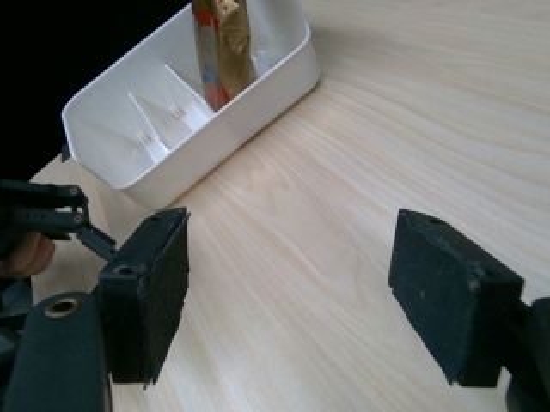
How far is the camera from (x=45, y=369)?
0.05m

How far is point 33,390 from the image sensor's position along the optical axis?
4.7 centimetres

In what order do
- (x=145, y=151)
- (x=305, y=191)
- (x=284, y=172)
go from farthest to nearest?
(x=145, y=151) > (x=284, y=172) > (x=305, y=191)

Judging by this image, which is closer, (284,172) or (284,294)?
(284,294)

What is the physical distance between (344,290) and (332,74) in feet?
0.74

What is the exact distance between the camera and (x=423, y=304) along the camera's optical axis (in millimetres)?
88

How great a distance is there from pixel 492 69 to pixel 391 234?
156mm

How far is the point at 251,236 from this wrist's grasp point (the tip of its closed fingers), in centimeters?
18.1

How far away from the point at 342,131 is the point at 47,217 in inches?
9.25

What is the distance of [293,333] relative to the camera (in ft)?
0.76

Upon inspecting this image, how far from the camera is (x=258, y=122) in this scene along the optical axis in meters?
0.35

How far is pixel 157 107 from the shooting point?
0.42 metres

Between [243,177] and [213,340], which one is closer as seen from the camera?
[213,340]

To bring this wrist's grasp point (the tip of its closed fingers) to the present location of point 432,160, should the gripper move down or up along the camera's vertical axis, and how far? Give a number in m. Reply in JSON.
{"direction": "up", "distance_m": 0.038}

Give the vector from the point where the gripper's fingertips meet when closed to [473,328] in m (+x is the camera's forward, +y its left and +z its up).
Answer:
(-0.041, -0.035, -0.017)

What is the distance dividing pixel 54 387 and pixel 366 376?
7.24 inches

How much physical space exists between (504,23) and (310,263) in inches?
9.92

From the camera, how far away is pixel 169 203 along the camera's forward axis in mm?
349

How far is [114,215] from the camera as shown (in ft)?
1.28

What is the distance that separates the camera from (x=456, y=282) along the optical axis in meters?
0.08

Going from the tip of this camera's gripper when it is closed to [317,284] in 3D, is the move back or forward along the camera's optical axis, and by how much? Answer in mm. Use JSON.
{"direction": "forward", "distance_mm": 131}

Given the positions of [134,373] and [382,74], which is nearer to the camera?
[134,373]

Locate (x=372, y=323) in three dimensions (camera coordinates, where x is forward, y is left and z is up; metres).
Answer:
(0.215, -0.055, -0.067)

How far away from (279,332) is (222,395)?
0.05 meters

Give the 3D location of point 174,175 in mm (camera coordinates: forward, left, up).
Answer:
(329, 90, 27)

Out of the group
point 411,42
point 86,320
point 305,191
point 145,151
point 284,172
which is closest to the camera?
point 86,320

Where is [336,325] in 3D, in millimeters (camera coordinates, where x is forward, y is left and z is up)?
(224, -36, -71)
